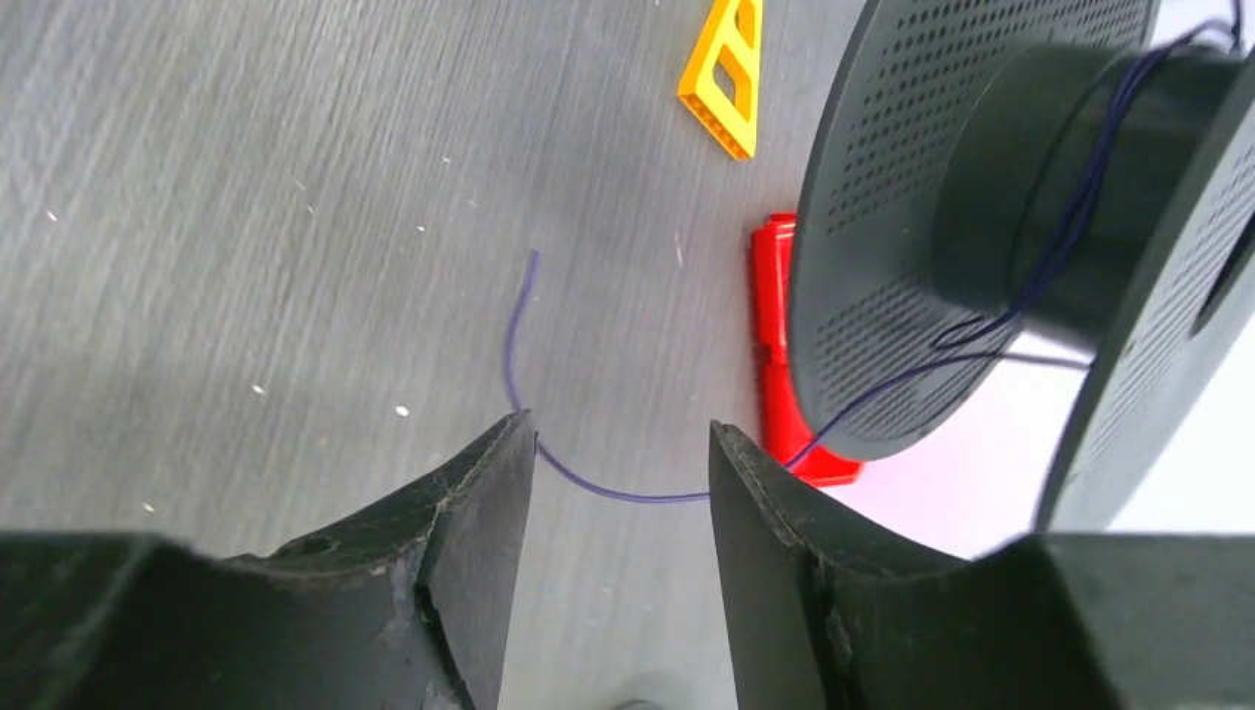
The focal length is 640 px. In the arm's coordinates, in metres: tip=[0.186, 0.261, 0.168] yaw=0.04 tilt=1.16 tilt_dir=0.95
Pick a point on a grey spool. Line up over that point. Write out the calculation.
Grey spool: pixel (882, 292)
Spot straight below the gripper: (281, 382)
Gap right in the image ≈ 0.070 m
Gap up in the image ≈ 0.033 m
Image right, in the arm's axes = (cos(yaw), sin(yaw)) = (cos(0.04), sin(0.04)) = (0.999, 0.040)
Image up, in the arm's axes = (-sin(yaw), cos(yaw)) = (-0.040, 0.999)
Move = gap right × image right + gap up × image up = 0.070 × (0.999, 0.040) + 0.033 × (-0.040, 0.999) = (0.069, 0.036) m
Goal = tip + move = (0.186, 0.261) + (0.069, 0.036) = (0.255, 0.297) m
Distance to move = √(0.069² + 0.036²) = 0.078 m
Lined up already (within 0.02 m)? 0.078 ≥ 0.02, so no
